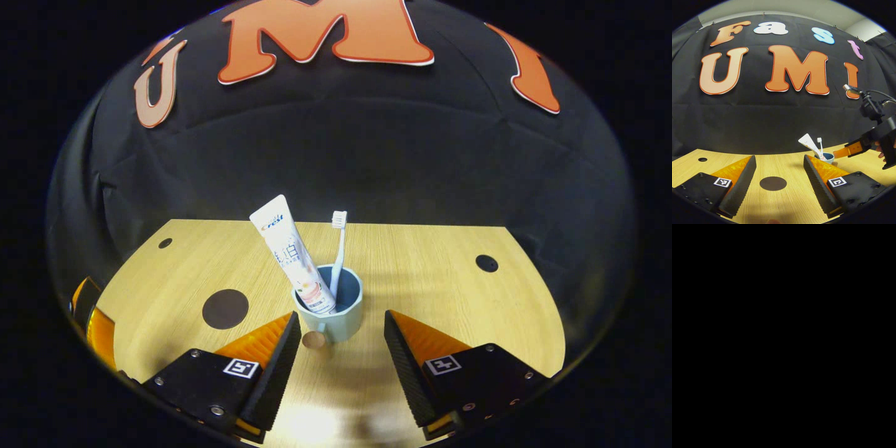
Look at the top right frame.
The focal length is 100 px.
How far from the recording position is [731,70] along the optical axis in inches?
15.93

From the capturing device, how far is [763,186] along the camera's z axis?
24.9cm

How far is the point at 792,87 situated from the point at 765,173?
46.9cm

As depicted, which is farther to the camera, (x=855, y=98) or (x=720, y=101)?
(x=855, y=98)

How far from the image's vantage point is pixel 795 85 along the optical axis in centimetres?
47.9

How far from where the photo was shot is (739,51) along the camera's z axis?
0.395 meters

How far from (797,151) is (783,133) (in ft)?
0.572

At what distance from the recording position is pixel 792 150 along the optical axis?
0.547 m

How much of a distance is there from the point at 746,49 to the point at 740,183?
1.950 feet

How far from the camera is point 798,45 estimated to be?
0.454 metres

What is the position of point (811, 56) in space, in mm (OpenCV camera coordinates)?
(161, -362, 471)

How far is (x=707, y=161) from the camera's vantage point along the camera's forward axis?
340mm

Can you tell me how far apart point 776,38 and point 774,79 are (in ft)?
1.020

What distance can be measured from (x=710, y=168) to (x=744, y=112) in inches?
14.28

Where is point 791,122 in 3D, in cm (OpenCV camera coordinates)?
(3.8, 5.9, 51.0)

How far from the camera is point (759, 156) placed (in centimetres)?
49.7

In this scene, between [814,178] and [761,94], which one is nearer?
[814,178]

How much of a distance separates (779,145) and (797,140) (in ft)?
0.350

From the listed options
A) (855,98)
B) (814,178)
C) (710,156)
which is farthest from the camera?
(855,98)

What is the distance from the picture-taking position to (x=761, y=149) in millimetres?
502

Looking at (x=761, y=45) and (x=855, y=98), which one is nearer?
(x=761, y=45)

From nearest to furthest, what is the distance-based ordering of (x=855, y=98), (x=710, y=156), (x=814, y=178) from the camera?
(x=814, y=178) → (x=710, y=156) → (x=855, y=98)

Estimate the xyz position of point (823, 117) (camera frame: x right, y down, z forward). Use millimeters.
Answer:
(236, 35, 552)
